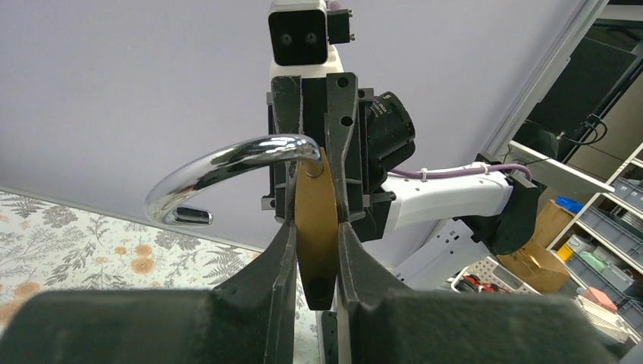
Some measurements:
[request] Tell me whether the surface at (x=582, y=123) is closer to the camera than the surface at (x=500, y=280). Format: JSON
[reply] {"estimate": true}
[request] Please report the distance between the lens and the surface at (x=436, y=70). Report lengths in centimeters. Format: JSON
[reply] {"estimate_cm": 65.4}
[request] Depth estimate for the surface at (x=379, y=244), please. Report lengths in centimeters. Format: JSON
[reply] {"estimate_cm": 87.6}
